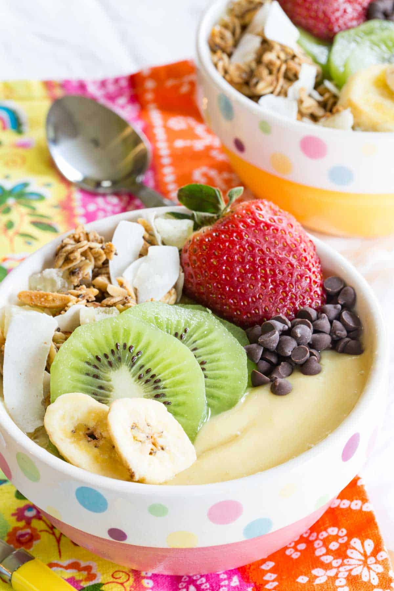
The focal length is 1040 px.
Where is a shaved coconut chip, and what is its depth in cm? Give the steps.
Location: (125, 247)
Opposite edges: (113, 283), (134, 221)
Apparent span = √((134 − 113)² + (283 − 221)²) = 65 px
Physical span ≈ 2.1 cm
Distance = focal length × physical span / apparent span = 1040 × 2.1 / 65 = 33.6 cm
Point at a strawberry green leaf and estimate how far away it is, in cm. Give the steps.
Location: (201, 198)
Opposite edges: (178, 192), (224, 204)
Apparent span = √((224 − 178)² + (204 − 192)²) = 48 px
Physical span ≈ 1.6 cm
Distance = focal length × physical span / apparent span = 1040 × 1.6 / 48 = 34.7 cm
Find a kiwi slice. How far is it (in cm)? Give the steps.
Location: (131, 369)
Opposite edges: (60, 347), (204, 390)
Apparent span = √((204 − 60)² + (390 − 347)²) = 150 px
Physical span ≈ 4.2 cm
Distance = focal length × physical span / apparent span = 1040 × 4.2 / 150 = 29.1 cm
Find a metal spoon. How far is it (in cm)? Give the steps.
Location: (98, 149)
Opposite edges: (50, 108), (173, 204)
Apparent span = √((173 − 50)² + (204 − 108)²) = 156 px
Physical span ≈ 6.8 cm
Distance = focal length × physical span / apparent span = 1040 × 6.8 / 156 = 45.3 cm
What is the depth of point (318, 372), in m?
0.301
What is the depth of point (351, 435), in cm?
27.8
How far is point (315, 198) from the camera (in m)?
0.385
